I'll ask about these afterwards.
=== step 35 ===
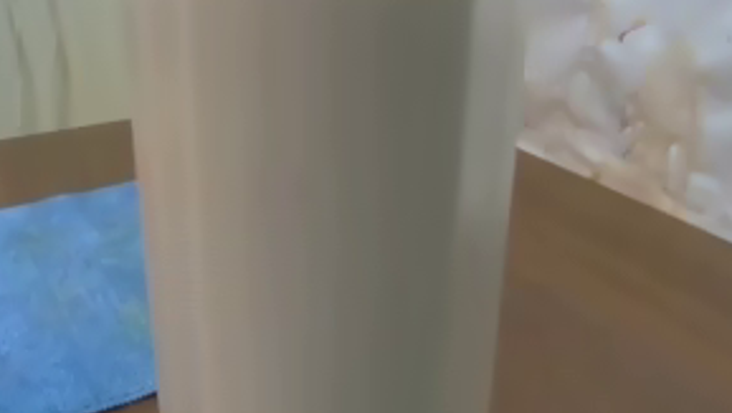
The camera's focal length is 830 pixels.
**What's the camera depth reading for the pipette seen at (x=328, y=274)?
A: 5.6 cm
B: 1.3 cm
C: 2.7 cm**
A

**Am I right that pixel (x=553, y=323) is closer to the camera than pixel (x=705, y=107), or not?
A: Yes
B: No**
A

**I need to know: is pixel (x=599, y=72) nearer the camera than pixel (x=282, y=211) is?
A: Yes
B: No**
B

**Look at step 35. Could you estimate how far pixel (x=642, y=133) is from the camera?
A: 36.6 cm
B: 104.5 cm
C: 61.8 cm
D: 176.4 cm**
C

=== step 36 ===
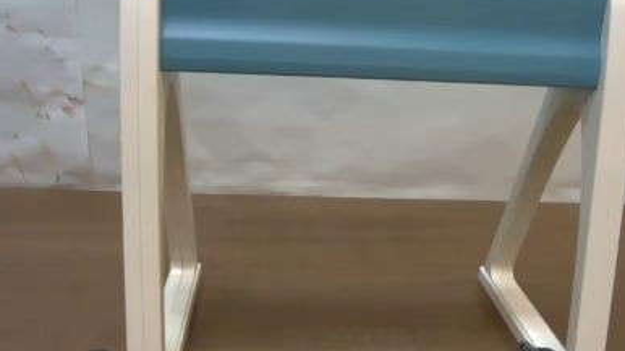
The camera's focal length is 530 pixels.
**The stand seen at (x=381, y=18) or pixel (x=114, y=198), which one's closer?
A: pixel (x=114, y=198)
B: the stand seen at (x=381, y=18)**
B

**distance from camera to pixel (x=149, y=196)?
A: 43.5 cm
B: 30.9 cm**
B

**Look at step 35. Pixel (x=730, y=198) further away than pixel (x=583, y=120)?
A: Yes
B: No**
B

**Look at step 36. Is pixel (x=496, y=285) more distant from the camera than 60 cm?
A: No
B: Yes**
A

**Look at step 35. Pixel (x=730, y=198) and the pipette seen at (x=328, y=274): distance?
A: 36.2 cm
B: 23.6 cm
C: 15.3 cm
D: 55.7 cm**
D

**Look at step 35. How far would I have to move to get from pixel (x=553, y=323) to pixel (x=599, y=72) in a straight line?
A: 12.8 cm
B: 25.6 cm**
B

